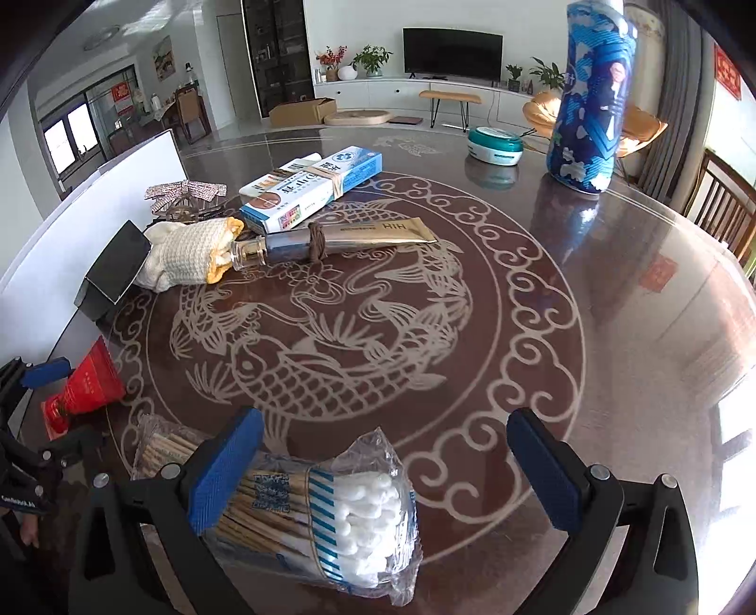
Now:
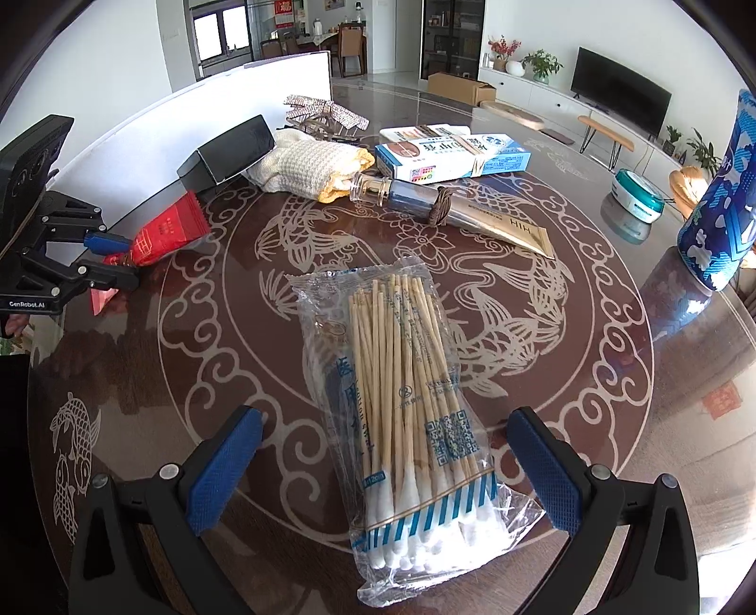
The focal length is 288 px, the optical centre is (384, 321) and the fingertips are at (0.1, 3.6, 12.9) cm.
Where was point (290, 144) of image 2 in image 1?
[164, 238]
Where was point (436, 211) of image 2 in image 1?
[314, 247]
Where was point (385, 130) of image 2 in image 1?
[244, 188]
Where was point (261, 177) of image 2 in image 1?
[149, 280]
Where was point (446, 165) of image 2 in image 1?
[308, 200]
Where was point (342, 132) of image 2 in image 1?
[206, 206]
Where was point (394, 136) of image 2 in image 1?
[253, 191]
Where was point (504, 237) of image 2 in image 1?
[383, 243]
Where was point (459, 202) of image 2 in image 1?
[332, 230]
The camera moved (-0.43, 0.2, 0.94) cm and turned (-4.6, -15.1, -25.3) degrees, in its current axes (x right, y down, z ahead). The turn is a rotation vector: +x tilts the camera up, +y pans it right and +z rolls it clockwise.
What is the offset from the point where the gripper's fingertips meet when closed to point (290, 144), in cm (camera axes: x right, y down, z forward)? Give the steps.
Match in image 1: (164, 238)
Lens distortion: too large to triangulate
Estimated depth: about 18.5 cm
Right of the camera: about -7.3 cm
Down from the camera: about -13.8 cm
Offset = (right, down, depth) - fingertips = (-7.3, -13.8, 18.5) - (0.1, 3.6, 12.9) = (-7.4, -17.4, 5.6) cm
Would the fingertips close on that exact spot? no
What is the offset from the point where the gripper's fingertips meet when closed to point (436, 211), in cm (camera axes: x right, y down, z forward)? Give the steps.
Match in image 1: (314, 247)
Lens distortion: small
With the camera's turn undone = (314, 247) rotated by (4.6, 15.1, 25.3) degrees = (432, 217)
Parallax in y = 217 - 211 = 6 px, too small to triangulate
Estimated depth: about 16.5 cm
Right of the camera: about 3.2 cm
Down from the camera: about -6.7 cm
Offset = (right, down, depth) - fingertips = (3.2, -6.7, 16.5) - (0.1, 3.6, 12.9) = (3.1, -10.3, 3.6) cm
Would the fingertips close on that exact spot? no
